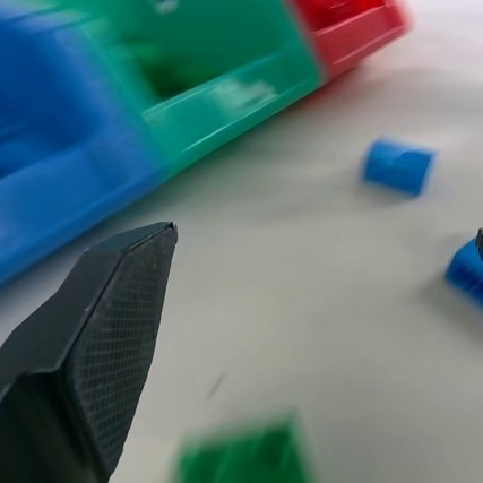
[request] Supposing the image were spun a quarter turn twice, would the blue block located at (399, 166) lie to the right or left of the green block located at (266, 455)? Return JSON.
[reply] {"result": "left"}
[request] If the blue block located at (399, 166) and the green block located at (266, 455) traded places, would the blue block located at (399, 166) then be on the right or left of the green block located at (266, 455) in the photo? Return JSON.
[reply] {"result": "left"}
